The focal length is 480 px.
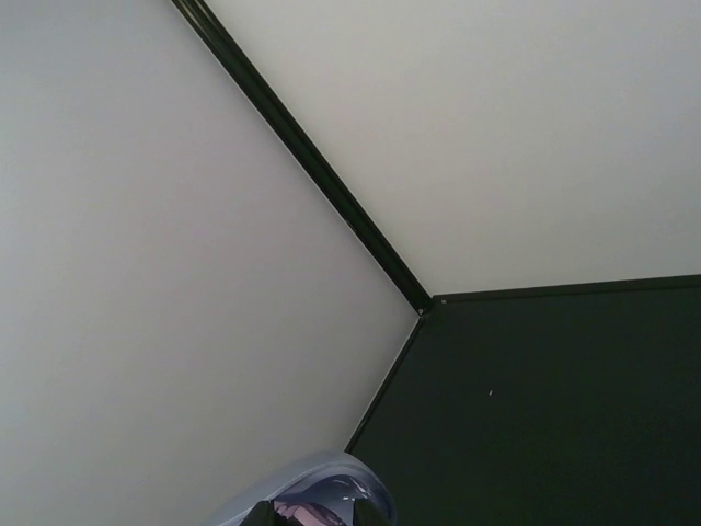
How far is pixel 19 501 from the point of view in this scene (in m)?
0.502

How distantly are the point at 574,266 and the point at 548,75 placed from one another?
0.289m

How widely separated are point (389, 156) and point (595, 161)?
276 mm

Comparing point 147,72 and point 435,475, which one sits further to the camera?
point 147,72

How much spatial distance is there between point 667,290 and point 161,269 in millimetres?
657

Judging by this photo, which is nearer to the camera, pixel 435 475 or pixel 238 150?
pixel 435 475

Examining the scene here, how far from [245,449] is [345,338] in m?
0.252

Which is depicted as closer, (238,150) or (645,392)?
(645,392)

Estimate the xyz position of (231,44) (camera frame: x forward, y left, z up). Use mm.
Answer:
(729, 187, 344)

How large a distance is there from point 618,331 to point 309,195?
1.624 feet

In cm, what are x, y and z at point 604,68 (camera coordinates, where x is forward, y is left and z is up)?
(50.3, -25.4, 19.6)

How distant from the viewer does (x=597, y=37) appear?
487 mm

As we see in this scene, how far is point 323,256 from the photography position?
32.55 inches

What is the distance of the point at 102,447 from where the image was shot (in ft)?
1.856

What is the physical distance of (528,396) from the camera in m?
0.626

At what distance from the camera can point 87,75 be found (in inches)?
23.92

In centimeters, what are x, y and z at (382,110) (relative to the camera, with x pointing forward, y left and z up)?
(67.9, -4.4, 21.6)

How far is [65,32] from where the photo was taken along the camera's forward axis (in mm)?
596

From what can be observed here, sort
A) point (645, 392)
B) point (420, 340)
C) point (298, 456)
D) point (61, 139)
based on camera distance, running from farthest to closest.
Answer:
point (420, 340), point (298, 456), point (61, 139), point (645, 392)

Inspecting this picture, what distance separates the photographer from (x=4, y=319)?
0.515 metres

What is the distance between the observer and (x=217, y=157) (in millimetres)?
718

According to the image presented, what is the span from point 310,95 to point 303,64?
5.0 centimetres

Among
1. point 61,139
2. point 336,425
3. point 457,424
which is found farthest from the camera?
point 336,425
